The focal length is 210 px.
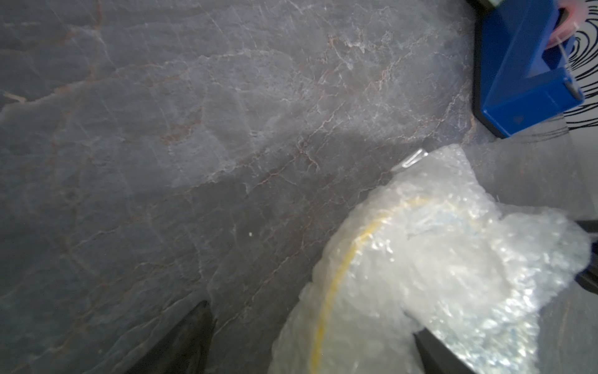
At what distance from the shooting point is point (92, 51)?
9.1 cm

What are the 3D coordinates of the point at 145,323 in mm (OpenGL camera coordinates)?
(-62, -51, -85)

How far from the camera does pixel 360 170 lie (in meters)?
0.147

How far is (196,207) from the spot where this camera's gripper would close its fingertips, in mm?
64

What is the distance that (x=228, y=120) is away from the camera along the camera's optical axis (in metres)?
0.112

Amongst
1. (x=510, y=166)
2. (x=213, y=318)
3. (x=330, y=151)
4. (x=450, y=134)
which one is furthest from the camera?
(x=510, y=166)

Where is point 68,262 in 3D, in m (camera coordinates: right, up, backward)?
(-0.086, -0.026, -0.078)

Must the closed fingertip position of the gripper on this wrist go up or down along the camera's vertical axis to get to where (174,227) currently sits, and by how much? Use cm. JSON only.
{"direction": "up", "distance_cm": 3.4}

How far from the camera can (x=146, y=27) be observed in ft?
0.333

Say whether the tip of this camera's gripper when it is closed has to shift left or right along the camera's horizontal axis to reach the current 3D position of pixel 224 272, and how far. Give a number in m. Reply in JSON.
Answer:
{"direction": "left", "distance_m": 0.035}

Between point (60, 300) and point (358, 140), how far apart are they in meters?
0.165

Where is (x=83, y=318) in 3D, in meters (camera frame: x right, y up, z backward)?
(-0.079, -0.045, -0.077)

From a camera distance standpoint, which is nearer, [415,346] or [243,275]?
[415,346]

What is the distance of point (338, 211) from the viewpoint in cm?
13.3

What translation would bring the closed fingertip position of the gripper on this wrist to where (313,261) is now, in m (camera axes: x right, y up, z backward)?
(0.009, 0.011, -0.026)

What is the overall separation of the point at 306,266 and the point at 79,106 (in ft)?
0.409

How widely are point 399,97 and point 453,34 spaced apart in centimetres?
14.4

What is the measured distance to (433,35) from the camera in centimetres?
22.0

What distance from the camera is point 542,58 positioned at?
202 mm

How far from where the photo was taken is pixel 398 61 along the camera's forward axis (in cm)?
18.5

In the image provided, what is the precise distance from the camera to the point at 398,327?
8.3 cm

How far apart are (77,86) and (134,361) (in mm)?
107

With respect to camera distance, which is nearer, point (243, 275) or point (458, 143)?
point (243, 275)

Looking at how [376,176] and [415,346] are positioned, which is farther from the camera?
[376,176]

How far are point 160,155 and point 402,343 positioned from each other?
12.5cm

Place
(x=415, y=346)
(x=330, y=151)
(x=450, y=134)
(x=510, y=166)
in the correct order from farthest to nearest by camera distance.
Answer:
1. (x=510, y=166)
2. (x=450, y=134)
3. (x=330, y=151)
4. (x=415, y=346)

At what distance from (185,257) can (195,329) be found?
28mm
